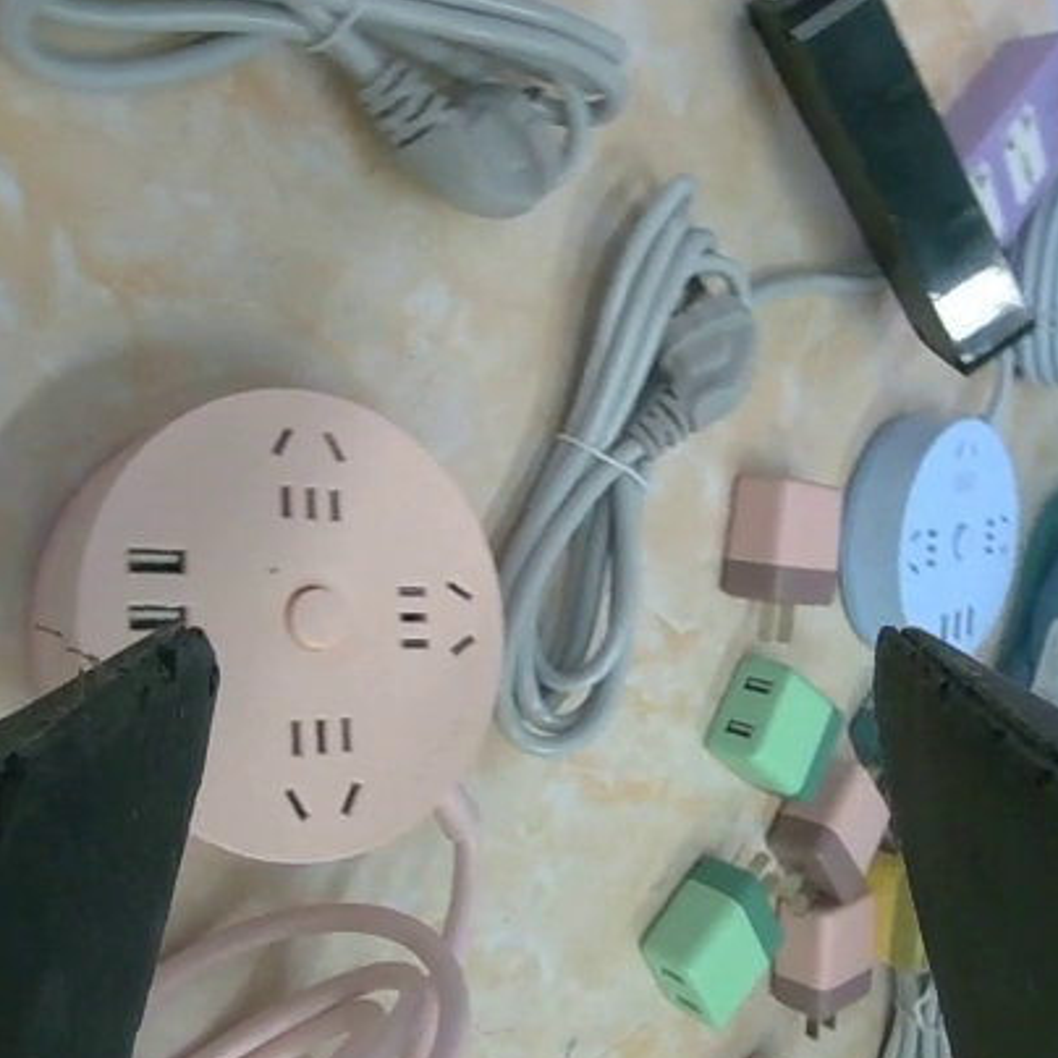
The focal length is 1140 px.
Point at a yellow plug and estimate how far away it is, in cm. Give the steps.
Position in the image: (886, 933)
Opposite edges: (888, 853), (904, 970)
Size in the image = √((904 - 888)² + (970 - 853)²) = 118 px
Actual size ≈ 4.7 cm
Distance = focal length × actual size / size in the image = 1140 × 4.7 / 118 = 45.4 cm
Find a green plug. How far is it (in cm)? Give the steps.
Position in the image: (718, 928)
Opposite edges: (670, 999), (758, 882)
Size in the image = √((758 - 670)² + (999 - 882)²) = 146 px
Actual size ≈ 5.3 cm
Distance = focal length × actual size / size in the image = 1140 × 5.3 / 146 = 41.4 cm
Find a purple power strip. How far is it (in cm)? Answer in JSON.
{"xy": [1017, 116], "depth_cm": 49.4}
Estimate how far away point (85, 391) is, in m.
0.258
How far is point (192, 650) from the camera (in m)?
0.144
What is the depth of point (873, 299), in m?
0.482
